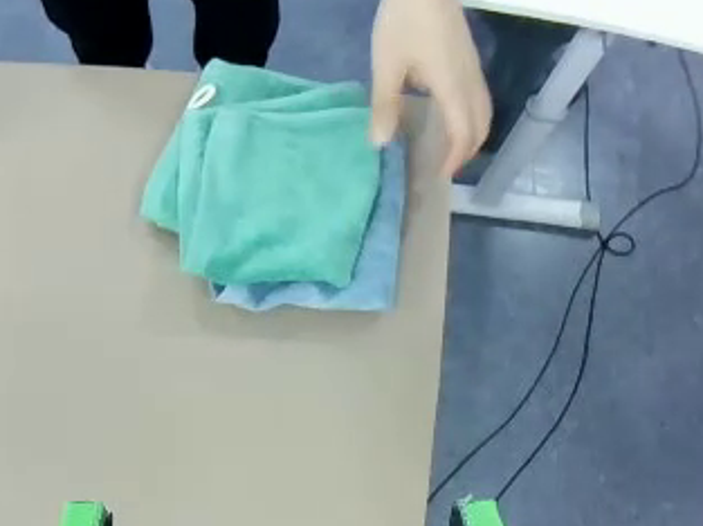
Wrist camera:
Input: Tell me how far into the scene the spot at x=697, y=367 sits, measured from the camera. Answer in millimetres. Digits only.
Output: 1669
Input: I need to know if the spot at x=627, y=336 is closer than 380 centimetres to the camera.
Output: yes
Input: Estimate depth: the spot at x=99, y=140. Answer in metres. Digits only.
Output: 0.727
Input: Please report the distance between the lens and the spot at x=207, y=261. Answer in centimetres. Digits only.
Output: 64.5
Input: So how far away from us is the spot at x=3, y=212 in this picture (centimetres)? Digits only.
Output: 69.9
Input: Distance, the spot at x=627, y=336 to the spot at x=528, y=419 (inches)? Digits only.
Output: 11.2
